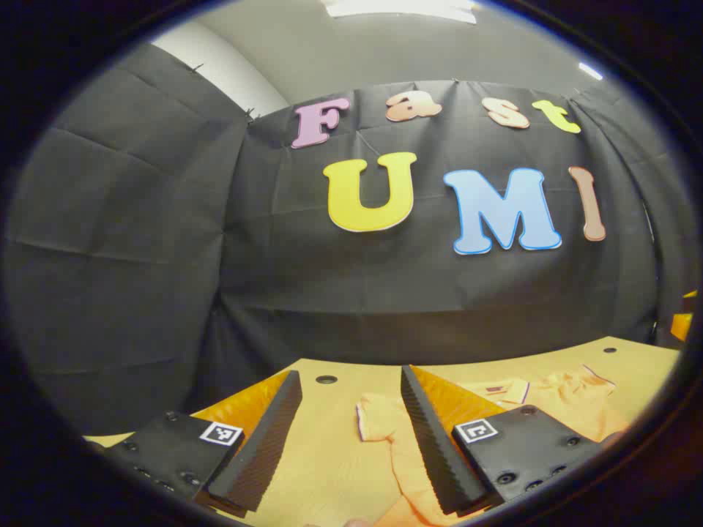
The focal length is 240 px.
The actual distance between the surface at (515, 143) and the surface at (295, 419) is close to forty-seven inches.
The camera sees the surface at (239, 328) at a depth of thirty-three inches.
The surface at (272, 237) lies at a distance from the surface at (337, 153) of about nineteen inches.
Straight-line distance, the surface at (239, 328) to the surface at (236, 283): eight inches.
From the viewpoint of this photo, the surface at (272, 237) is thirty-four inches away.
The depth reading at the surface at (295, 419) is thirteen inches.
